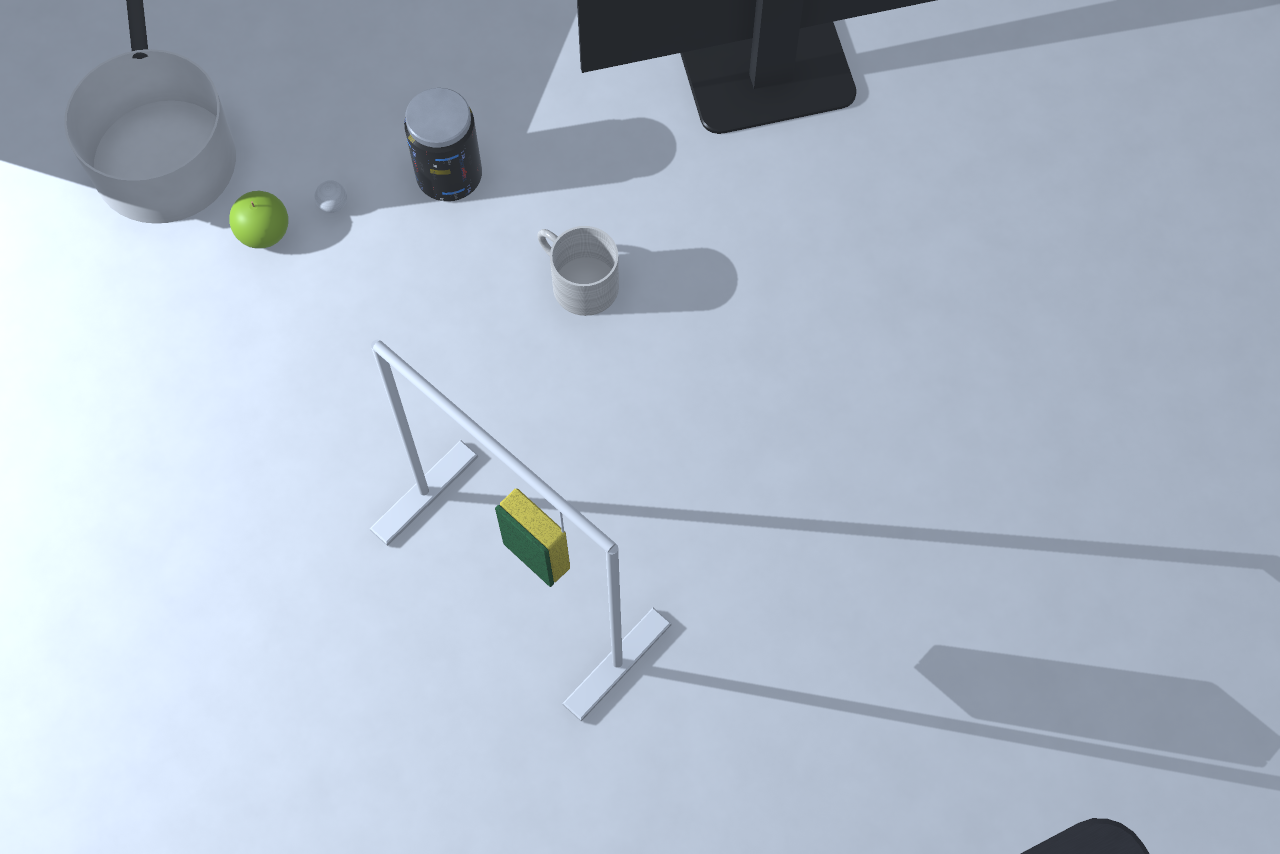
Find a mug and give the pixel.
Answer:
(583,268)

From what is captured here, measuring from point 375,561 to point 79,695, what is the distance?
0.381 m

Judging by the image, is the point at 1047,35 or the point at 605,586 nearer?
the point at 605,586

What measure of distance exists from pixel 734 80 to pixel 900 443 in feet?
1.877

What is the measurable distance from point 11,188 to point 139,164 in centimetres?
17.3

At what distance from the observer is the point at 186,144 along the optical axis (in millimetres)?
2378

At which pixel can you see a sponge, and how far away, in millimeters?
(533, 537), 1796 millimeters

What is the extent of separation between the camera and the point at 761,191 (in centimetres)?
235.3

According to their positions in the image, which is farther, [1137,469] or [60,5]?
[60,5]

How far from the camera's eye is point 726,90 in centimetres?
240.4

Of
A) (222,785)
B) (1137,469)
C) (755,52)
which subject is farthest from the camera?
(755,52)

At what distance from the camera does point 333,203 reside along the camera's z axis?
2.309m

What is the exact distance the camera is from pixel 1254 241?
2.322 meters

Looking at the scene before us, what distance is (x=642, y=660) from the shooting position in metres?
2.100

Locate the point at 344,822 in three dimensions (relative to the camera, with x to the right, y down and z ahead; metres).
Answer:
(-0.342, 0.457, 2.025)

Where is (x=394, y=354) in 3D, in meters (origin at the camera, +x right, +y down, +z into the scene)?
(-0.249, -0.074, 1.779)

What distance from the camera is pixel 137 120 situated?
7.850ft

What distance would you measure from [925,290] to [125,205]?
1055 mm

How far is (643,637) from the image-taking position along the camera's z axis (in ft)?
6.886
